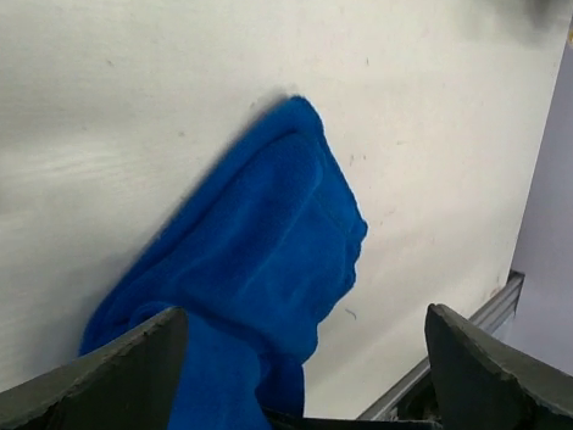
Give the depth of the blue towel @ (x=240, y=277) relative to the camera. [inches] Maybe 9.8 inches.
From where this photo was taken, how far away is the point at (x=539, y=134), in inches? Around 24.5 inches.
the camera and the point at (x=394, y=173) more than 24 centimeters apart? yep
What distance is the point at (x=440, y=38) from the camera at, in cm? 36.4 centimeters from the camera.
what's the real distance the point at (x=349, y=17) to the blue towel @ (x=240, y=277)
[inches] 6.5 inches
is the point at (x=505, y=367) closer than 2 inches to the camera nope
